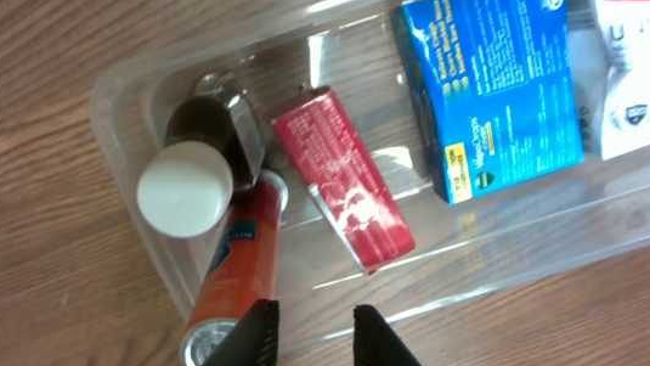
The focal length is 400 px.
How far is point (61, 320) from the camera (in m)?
0.272
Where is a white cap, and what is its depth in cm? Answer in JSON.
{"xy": [186, 183], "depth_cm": 12.8}
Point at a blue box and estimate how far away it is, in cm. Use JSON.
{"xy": [480, 33], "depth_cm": 19.8}
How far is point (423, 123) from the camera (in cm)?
23.4
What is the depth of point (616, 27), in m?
0.190
